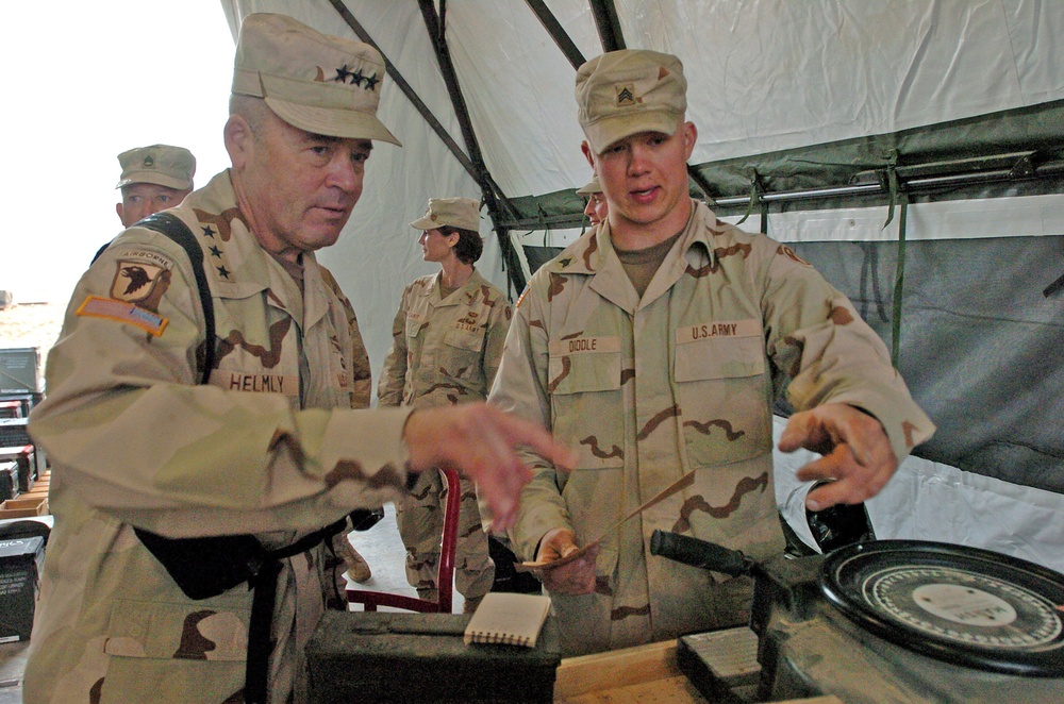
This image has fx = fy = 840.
| the black shoulder strap at 197,262 camera depth | 1.14 metres |
| the spiral notebook z distance from camera | 1.00 metres |
| the soldier wearing patrol cap in background at 678,382 depth from viewpoint | 1.54 metres |
| depth at pixel 900,273 | 2.14 metres |
| farther item, pixel 333,450 vs the desert camouflage cap at 312,77 | the desert camouflage cap at 312,77 |
| nearest to cam (the black pouch on belt|pixel 1008,414) | the black pouch on belt |
| pixel 965,378 camera depth | 2.07 metres |
